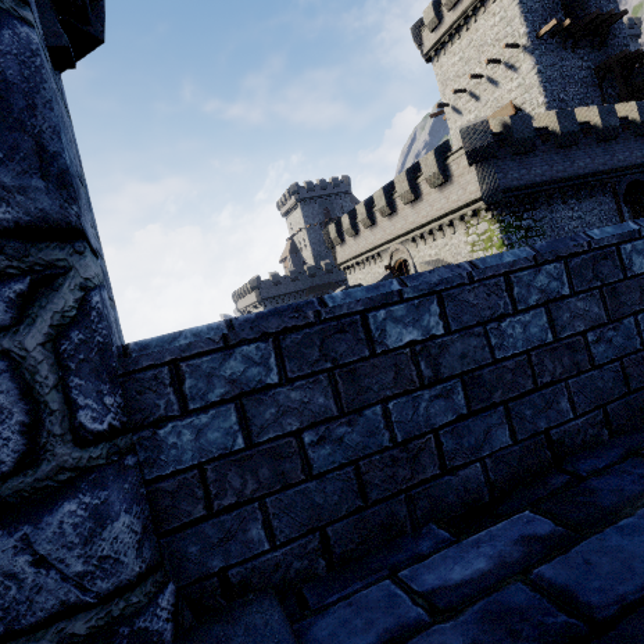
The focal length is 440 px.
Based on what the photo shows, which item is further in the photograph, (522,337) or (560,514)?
(522,337)

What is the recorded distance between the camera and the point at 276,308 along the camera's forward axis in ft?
5.77

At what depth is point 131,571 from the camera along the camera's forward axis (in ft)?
4.70

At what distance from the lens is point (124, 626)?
55.5 inches

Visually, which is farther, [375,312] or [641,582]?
[375,312]

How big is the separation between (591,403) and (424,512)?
103cm

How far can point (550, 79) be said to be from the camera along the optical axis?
2960cm

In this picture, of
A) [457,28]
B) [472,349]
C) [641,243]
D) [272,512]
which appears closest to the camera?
[272,512]

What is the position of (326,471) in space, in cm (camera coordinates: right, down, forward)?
(2, 57, 175)

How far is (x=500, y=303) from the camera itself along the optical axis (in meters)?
2.07

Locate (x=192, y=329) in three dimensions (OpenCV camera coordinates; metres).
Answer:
(-0.48, 0.02, 1.65)

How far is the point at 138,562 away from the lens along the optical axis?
4.77ft

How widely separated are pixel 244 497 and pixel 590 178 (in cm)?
2751

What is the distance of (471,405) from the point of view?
6.51 feet

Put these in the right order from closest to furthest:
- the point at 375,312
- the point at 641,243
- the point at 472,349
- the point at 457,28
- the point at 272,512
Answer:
the point at 272,512
the point at 375,312
the point at 472,349
the point at 641,243
the point at 457,28

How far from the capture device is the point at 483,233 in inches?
903

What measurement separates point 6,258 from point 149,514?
939mm

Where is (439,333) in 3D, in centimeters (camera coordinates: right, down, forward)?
(51, 5, 195)

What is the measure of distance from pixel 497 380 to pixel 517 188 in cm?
2256

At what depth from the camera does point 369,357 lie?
183cm

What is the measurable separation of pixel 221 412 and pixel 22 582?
723 millimetres

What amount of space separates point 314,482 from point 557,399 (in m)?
1.24

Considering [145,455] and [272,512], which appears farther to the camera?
[272,512]
